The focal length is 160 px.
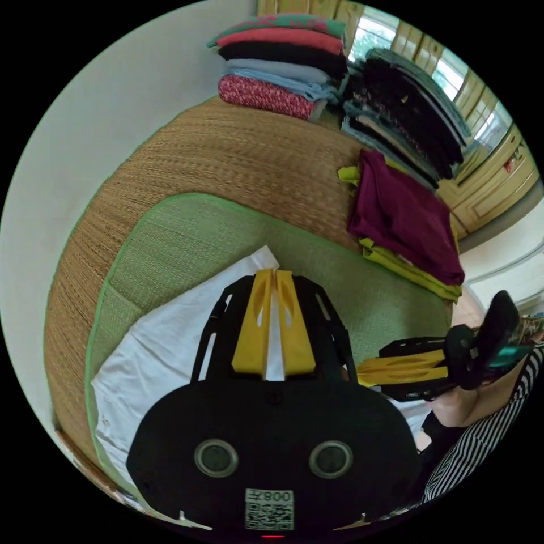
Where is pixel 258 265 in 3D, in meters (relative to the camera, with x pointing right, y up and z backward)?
(-0.027, 0.015, -0.235)

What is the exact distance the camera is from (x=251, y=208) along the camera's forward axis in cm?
27.3

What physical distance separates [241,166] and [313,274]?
27.7 centimetres

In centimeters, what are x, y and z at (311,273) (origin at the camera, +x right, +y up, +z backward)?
(5.8, 0.4, -25.5)

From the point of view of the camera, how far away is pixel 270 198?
0.926ft

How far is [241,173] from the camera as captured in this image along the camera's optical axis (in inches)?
11.51

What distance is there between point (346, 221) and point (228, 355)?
0.311 m

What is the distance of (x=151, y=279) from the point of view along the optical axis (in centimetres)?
21.8

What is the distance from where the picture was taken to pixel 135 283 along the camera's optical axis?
21.0cm

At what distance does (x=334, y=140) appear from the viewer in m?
0.368

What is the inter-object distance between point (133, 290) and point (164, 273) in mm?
71

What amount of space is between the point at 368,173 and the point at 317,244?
21.0 centimetres

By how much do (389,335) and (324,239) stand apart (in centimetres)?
22.0

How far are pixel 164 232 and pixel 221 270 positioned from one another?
0.136 metres

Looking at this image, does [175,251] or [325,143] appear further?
[325,143]

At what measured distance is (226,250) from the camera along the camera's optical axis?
0.247 metres

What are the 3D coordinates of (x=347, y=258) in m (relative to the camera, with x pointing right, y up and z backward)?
(0.129, 0.031, -0.269)

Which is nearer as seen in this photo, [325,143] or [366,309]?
[366,309]

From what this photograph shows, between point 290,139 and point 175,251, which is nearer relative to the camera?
point 175,251

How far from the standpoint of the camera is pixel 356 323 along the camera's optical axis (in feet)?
0.798

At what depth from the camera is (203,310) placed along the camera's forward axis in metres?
0.211
